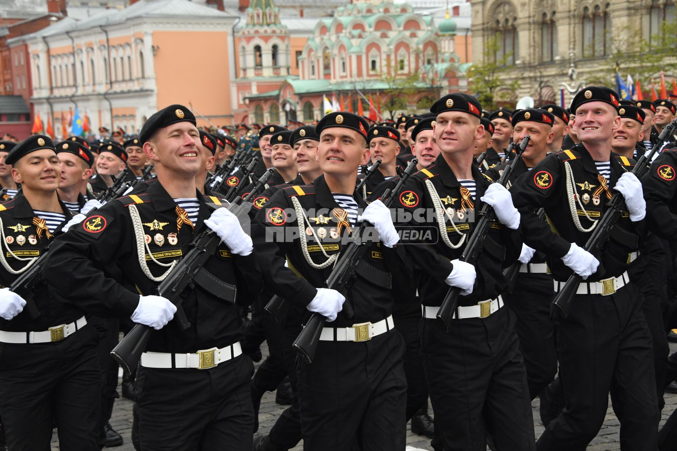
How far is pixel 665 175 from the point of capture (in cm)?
598

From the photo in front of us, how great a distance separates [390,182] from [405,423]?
166 cm

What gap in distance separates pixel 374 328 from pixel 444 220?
2.81ft

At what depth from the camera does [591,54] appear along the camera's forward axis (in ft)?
153

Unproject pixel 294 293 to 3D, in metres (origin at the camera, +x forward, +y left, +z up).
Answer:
(4.65, 0.24, -0.37)

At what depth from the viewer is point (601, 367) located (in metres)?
5.34

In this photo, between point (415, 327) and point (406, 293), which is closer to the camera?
point (406, 293)

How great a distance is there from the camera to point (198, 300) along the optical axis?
4.49 meters

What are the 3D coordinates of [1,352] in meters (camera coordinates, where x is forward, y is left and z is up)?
(5.32, 2.09, -0.79)

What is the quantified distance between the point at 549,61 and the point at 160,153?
4803 centimetres

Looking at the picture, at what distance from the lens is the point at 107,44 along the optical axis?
7532cm

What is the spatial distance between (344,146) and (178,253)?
1.24 metres

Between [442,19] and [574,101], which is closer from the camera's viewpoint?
[574,101]

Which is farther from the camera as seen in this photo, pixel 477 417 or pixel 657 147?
pixel 657 147

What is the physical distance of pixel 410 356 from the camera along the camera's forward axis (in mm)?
6535

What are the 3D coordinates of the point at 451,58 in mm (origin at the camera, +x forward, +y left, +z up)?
(61501, -8051, 11925)

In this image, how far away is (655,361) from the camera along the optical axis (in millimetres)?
6159

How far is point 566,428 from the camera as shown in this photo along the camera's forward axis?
5394mm

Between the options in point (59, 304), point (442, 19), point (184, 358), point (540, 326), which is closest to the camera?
point (184, 358)

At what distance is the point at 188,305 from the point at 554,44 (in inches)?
1905

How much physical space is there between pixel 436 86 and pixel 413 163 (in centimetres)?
4968

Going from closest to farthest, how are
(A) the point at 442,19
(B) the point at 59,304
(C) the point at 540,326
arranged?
1. (B) the point at 59,304
2. (C) the point at 540,326
3. (A) the point at 442,19

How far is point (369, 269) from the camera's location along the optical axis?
4957mm
